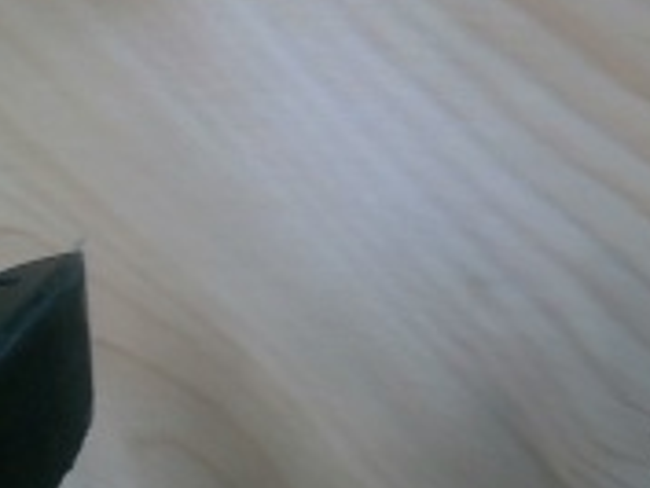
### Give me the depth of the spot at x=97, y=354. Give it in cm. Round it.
13 cm

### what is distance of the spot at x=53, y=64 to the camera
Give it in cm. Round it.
17 cm

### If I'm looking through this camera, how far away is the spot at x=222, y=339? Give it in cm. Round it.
14 cm

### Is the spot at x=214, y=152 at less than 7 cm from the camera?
No

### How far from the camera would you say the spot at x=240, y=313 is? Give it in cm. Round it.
14 cm

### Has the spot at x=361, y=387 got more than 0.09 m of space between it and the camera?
Yes

